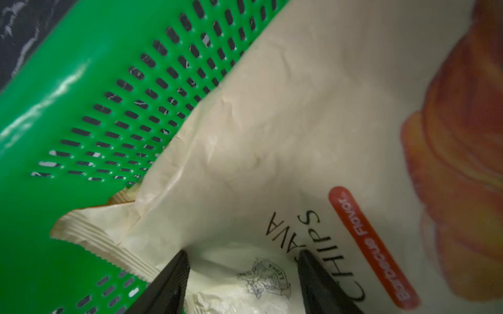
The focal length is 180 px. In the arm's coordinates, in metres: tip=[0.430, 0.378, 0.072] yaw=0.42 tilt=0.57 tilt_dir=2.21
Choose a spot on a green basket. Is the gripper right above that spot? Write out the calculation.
Green basket: pixel (103, 95)
Spot straight below the gripper: (245, 259)
Offset right in the picture ≈ -0.061 m
Offset up in the picture ≈ 0.076 m
Picture right, in the arm's axes = (cos(yaw), sin(yaw)) = (cos(0.42), sin(0.42)) = (0.913, 0.408)
Picture up, in the arm's axes = (-sin(yaw), cos(yaw)) = (-0.408, 0.913)
Move = offset right × picture right + offset up × picture up = -0.061 × (0.913, 0.408) + 0.076 × (-0.408, 0.913) = (-0.087, 0.045) m
Goal = tip + move = (0.430, 0.378) + (-0.087, 0.045) = (0.343, 0.423) m
Length of the move = √((-0.087)² + 0.045²) = 0.098 m
Lined up (within 0.02 m)? 0.098 ≥ 0.02, so no
